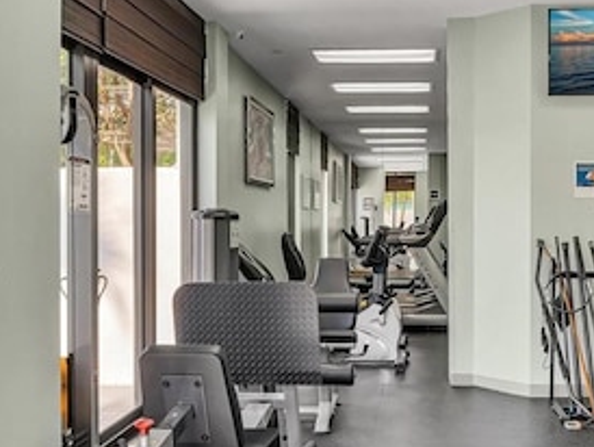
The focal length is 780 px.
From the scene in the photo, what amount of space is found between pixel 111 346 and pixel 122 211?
0.90 metres

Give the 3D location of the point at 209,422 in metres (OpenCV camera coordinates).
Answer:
(-0.23, 0.55, 2.18)

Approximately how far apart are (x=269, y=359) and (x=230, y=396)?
2.93 feet

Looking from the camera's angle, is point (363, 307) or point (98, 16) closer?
point (98, 16)

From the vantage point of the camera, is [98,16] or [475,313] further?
[475,313]

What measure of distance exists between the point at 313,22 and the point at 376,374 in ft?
9.73

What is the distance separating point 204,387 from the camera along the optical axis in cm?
215

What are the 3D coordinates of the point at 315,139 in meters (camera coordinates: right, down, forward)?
(0.34, -1.29, 12.40)

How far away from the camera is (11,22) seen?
1941 millimetres

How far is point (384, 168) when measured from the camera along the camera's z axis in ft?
65.7

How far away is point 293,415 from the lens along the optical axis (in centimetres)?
323

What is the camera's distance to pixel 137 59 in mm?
4902

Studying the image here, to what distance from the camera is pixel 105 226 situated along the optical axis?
211 inches

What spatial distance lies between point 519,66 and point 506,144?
0.57 metres

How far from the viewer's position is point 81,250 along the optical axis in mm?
2366

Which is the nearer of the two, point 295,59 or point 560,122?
point 560,122

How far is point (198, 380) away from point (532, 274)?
391 centimetres

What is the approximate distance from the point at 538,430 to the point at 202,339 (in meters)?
2.50

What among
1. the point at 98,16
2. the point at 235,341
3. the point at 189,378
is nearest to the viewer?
the point at 189,378

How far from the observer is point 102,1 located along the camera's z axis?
176 inches

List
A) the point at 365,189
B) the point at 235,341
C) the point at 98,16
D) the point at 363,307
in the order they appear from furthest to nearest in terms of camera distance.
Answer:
1. the point at 365,189
2. the point at 363,307
3. the point at 98,16
4. the point at 235,341

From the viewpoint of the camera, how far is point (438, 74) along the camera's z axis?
8.24 m

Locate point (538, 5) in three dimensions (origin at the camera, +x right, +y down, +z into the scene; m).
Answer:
(1.75, -1.57, 5.51)
